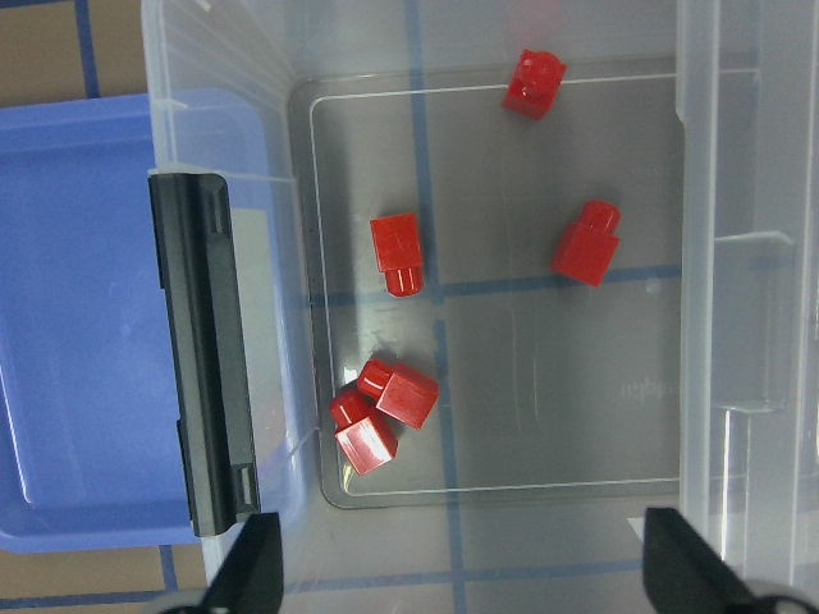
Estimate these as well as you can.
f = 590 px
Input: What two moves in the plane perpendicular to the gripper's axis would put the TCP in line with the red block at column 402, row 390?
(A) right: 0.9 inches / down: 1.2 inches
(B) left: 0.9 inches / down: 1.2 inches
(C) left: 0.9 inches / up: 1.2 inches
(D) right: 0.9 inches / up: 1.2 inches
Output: (B)
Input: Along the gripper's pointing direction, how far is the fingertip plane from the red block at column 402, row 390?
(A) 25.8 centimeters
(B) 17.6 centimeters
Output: (A)
